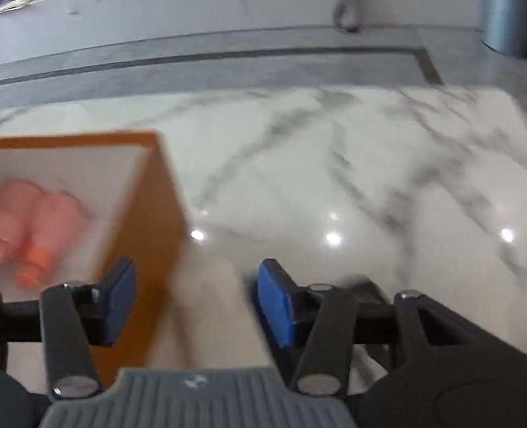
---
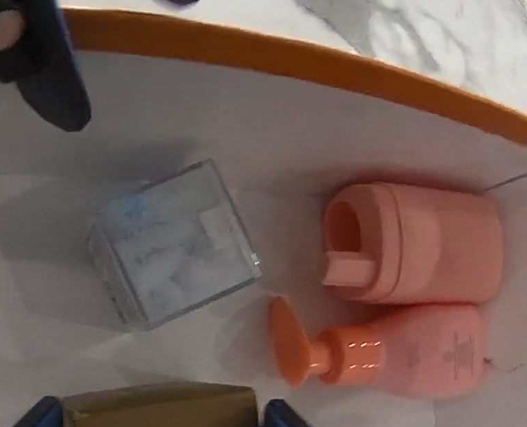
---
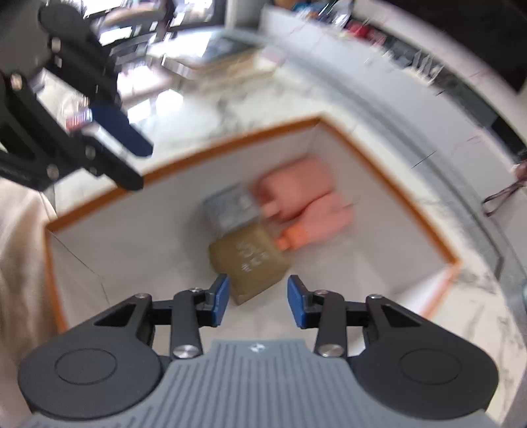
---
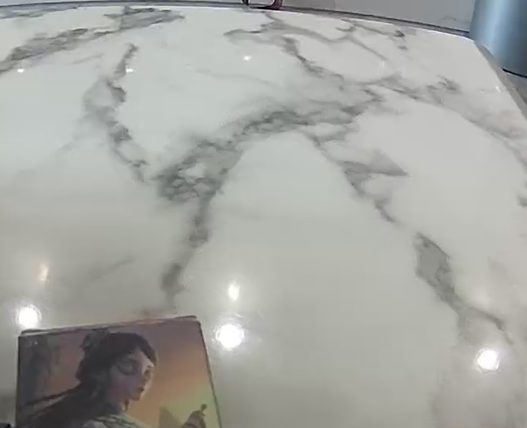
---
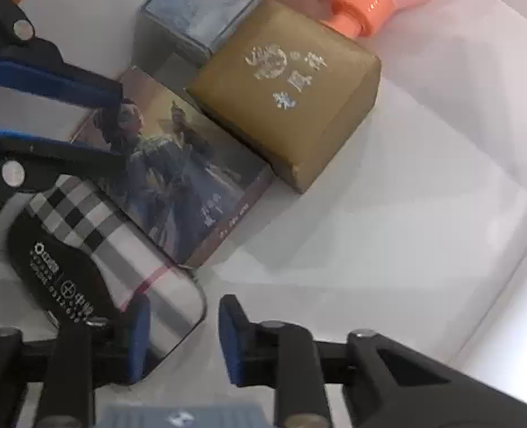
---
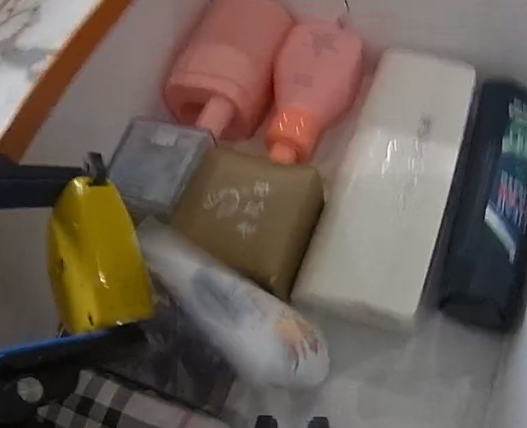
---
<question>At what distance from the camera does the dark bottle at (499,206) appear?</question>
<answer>213 millimeters</answer>
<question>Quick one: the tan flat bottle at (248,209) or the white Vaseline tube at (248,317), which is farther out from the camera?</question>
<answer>The tan flat bottle</answer>
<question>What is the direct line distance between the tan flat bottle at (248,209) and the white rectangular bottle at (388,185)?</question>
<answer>65 millimeters</answer>
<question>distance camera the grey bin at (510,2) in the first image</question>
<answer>1186 millimeters</answer>
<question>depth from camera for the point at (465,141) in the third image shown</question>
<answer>1017 millimeters</answer>
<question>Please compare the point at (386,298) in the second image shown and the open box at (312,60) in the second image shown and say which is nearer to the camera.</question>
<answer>The open box at (312,60) in the second image shown</answer>
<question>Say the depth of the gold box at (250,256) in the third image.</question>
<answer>226 millimeters</answer>
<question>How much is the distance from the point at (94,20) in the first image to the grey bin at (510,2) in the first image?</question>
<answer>1756 millimeters</answer>
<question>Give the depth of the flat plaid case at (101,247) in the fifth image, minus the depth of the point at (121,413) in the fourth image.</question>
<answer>26 millimeters</answer>
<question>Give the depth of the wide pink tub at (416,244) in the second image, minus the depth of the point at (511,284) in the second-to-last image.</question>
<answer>63 millimeters</answer>
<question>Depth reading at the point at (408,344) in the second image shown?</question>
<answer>215 millimeters</answer>
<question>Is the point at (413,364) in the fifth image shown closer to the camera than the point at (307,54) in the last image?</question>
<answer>Yes</answer>
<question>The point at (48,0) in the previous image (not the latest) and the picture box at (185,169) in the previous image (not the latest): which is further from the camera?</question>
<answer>The picture box at (185,169) in the previous image (not the latest)</answer>
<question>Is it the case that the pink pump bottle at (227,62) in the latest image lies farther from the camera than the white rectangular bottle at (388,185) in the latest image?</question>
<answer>Yes</answer>
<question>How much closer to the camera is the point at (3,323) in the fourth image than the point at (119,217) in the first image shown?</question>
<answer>71 millimeters</answer>
